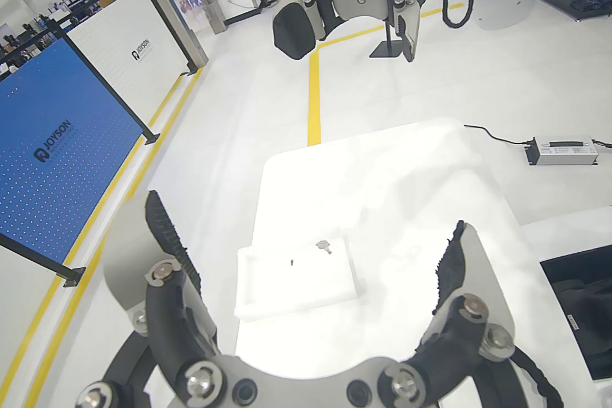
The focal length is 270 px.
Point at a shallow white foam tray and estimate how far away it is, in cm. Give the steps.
Position in the image: (271, 286)
Endpoints: (237, 286), (351, 265)
Apparent span = √((351 - 237)² + (286 - 265)²) = 116 px
Real span ≈ 25.5 cm
Depth = focal length × real span / apparent span = 270 × 25.5 / 116 = 59.4 cm
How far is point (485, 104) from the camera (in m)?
1.63
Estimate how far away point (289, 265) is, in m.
0.61
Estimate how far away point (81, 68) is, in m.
2.04
